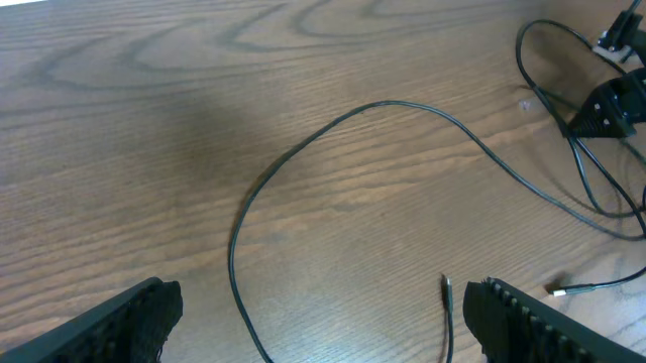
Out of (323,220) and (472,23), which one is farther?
(472,23)

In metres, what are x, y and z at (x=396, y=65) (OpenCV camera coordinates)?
(0.094, -0.156, 0.437)

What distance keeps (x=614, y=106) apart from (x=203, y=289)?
1.583 feet

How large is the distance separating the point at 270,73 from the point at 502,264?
351 mm

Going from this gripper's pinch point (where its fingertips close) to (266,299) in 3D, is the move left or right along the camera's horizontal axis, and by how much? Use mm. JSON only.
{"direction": "left", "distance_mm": 55}

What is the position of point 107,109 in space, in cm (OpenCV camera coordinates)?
(-23.0, -7.7, 34.2)

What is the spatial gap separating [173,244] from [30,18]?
0.997 ft

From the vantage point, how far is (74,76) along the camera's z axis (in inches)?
13.67

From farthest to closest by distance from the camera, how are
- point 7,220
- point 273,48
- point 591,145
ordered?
point 591,145
point 273,48
point 7,220

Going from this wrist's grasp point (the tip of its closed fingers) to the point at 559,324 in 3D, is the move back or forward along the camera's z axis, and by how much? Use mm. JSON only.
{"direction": "back", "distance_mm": 27}

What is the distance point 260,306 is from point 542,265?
323mm

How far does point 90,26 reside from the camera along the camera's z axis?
370 mm

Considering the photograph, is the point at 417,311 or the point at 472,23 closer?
the point at 417,311

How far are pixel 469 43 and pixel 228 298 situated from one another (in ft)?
1.53

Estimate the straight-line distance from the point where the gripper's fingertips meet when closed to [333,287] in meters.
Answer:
0.24

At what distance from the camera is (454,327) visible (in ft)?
1.11

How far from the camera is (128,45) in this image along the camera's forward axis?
0.37 meters

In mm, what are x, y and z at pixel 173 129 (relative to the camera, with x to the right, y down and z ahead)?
(-163, -56, 349)

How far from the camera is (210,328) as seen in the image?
295mm

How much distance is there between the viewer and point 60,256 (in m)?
0.29

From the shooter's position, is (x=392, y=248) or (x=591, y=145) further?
(x=591, y=145)

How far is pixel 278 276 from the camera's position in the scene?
0.32 meters

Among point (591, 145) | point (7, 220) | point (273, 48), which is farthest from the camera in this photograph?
point (591, 145)

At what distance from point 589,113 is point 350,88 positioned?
0.956ft

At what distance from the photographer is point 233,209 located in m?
0.33

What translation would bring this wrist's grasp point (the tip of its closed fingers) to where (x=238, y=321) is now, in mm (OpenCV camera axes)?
(-79, 95, 206)

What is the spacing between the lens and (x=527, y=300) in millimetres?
79
